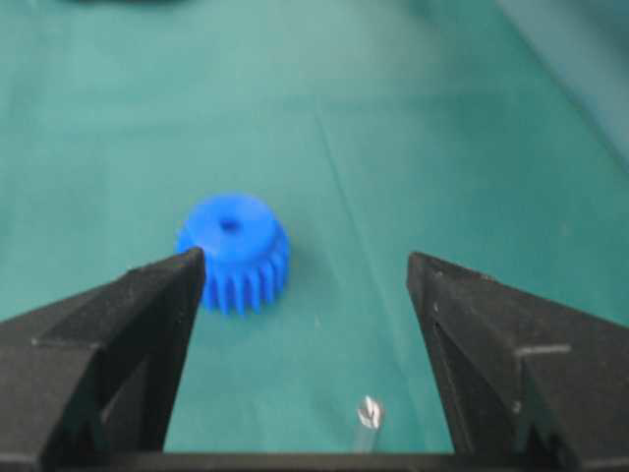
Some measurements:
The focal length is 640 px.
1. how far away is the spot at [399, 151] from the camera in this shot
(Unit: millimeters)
around 480 mm
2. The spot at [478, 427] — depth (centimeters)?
around 11.9 cm
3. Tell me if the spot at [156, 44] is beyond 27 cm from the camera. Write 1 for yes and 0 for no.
1
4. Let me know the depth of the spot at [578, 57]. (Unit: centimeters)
around 54.4 cm
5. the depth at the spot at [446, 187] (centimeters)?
around 45.2 cm
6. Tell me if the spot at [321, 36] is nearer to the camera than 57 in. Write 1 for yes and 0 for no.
1
